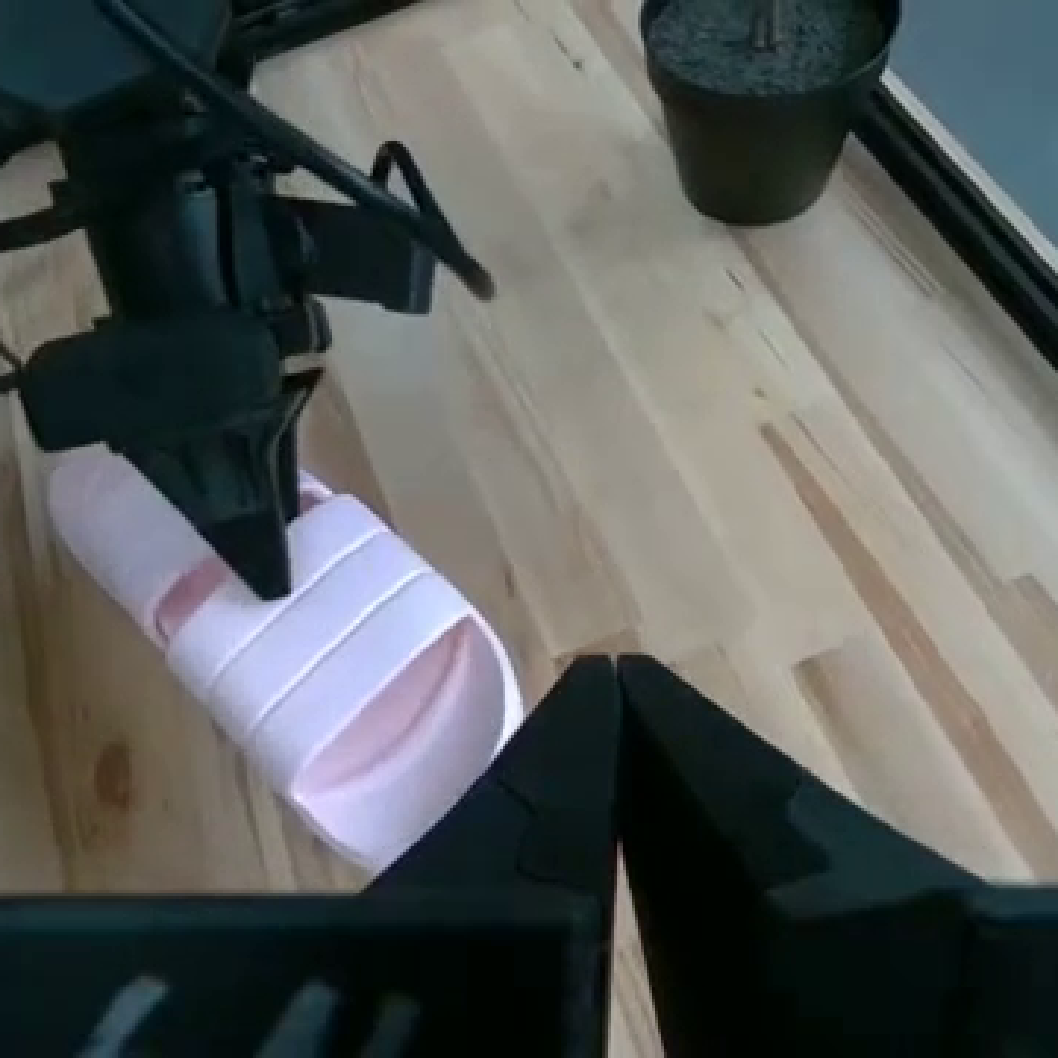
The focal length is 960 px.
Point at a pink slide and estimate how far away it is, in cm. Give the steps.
Location: (348, 674)
Edges: (194, 693), (379, 520)
Size in the image = √((379 − 194)² + (693 − 520)²) = 253 px
Physical size ≈ 9.1 cm
Depth = focal length × physical size / size in the image = 960 × 9.1 / 253 = 34.5 cm
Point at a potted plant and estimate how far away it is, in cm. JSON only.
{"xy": [765, 69], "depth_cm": 46.1}
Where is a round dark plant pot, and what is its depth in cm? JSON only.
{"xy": [759, 142], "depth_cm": 46.9}
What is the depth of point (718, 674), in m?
0.415
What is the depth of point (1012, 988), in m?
0.036
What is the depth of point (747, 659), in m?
0.416
